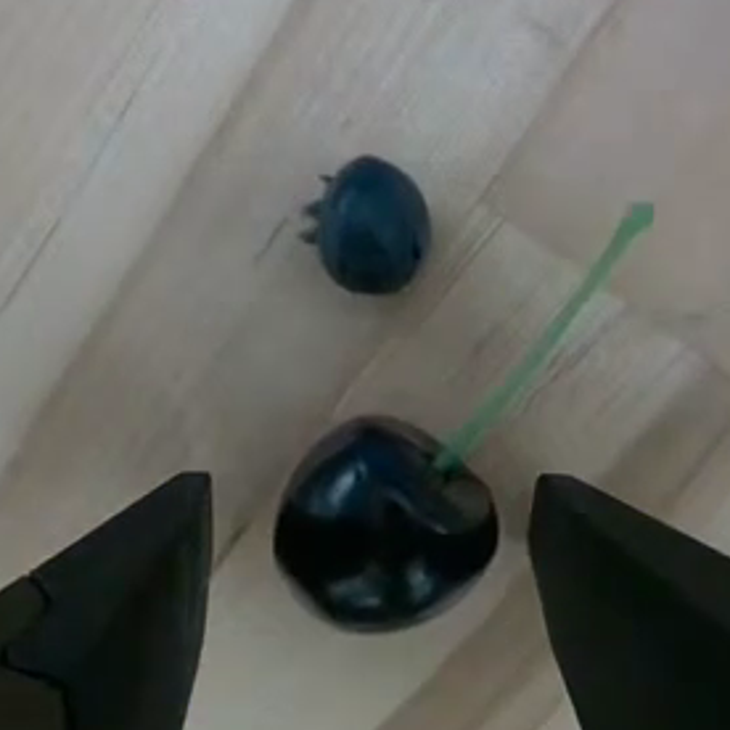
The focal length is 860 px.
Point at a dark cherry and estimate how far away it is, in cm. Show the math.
Location: (384, 525)
Endpoints: (307, 454), (453, 600)
Size in pixels = √((453 − 307)² + (600 − 454)²) = 206 px
Actual size ≈ 2.5 cm
Depth = focal length × actual size / size in pixels = 860 × 2.5 / 206 = 10.4 cm
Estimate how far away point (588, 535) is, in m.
0.089
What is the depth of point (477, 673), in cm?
11.0
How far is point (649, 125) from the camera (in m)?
0.101
